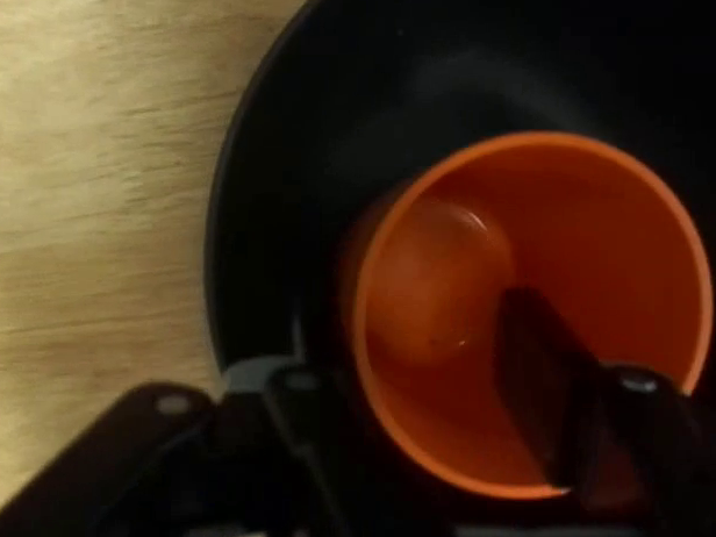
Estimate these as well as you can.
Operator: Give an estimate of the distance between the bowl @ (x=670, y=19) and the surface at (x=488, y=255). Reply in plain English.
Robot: The direct distance between the bowl @ (x=670, y=19) and the surface at (x=488, y=255) works out to 7.8 cm.
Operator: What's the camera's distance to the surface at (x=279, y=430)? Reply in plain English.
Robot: The range from the camera to the surface at (x=279, y=430) is 11.3 cm.
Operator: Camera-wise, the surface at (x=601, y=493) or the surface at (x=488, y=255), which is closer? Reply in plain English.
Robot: Comparing how far the surface at (x=601, y=493) and the surface at (x=488, y=255) are from the camera, the nearer is the surface at (x=601, y=493).
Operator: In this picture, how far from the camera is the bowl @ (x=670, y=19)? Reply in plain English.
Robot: The bowl @ (x=670, y=19) is at a depth of 23.4 cm.
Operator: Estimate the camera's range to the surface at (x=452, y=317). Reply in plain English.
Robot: The estimated depth of the surface at (x=452, y=317) from the camera is 24.2 cm.
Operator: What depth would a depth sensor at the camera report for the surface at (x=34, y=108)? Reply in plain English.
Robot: From the lens, the surface at (x=34, y=108) is about 24.4 cm away.
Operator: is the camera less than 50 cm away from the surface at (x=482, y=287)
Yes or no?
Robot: Yes
